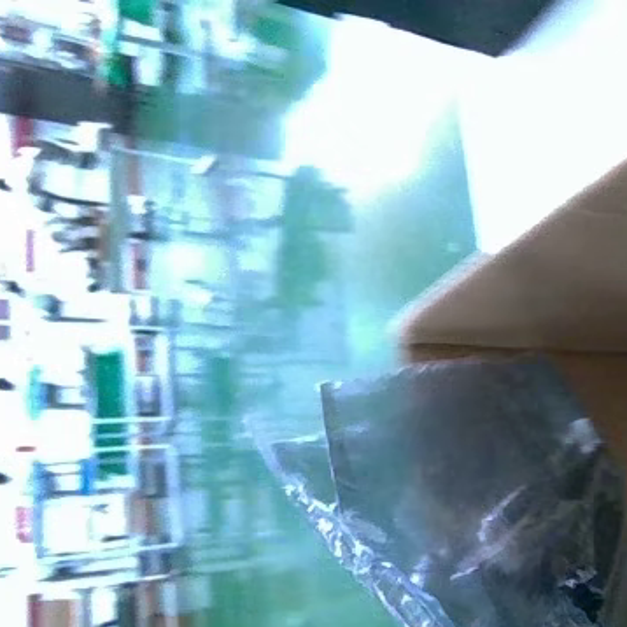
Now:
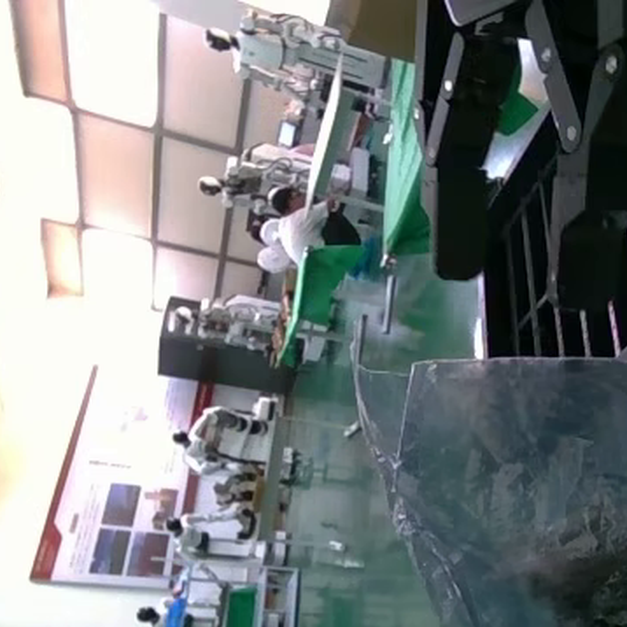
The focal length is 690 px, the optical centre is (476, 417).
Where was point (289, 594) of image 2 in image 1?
[161, 355]
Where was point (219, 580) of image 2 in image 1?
[80, 345]
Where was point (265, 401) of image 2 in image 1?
[92, 127]
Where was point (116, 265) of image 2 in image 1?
out of view
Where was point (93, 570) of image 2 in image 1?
out of view
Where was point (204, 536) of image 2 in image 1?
[52, 299]
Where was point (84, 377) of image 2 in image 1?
out of view
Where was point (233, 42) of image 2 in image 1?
out of view
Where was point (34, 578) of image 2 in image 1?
out of view
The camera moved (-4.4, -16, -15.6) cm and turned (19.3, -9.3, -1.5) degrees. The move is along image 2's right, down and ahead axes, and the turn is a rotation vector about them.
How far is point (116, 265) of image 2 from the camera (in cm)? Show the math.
In image 1: out of view, so can't triangulate
Depth ≈ 769.7 cm
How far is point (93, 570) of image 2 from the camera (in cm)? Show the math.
In image 1: out of view, so can't triangulate
Depth ≈ 673.3 cm
